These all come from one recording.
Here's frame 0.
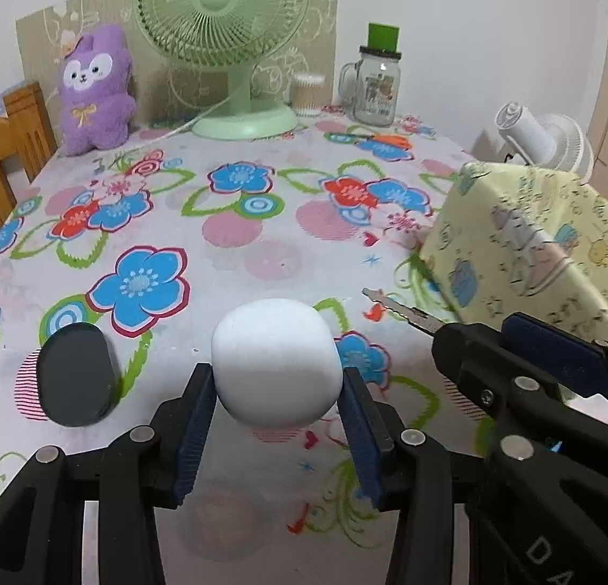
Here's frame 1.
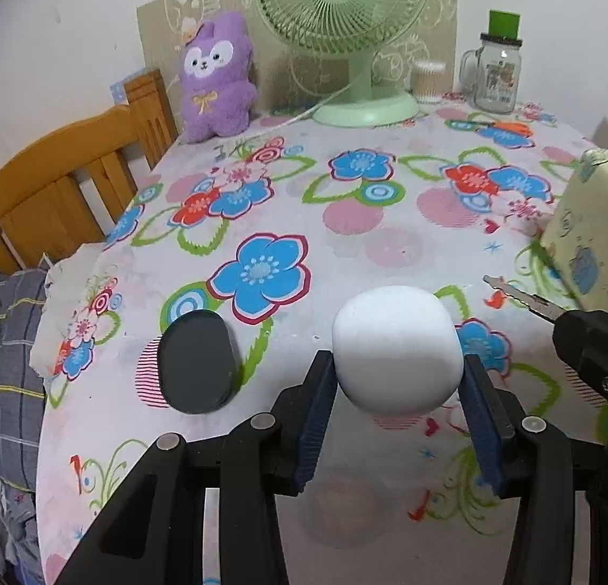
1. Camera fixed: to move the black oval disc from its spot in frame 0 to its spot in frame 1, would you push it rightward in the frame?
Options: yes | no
yes
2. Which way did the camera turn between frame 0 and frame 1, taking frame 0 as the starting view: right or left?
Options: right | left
left
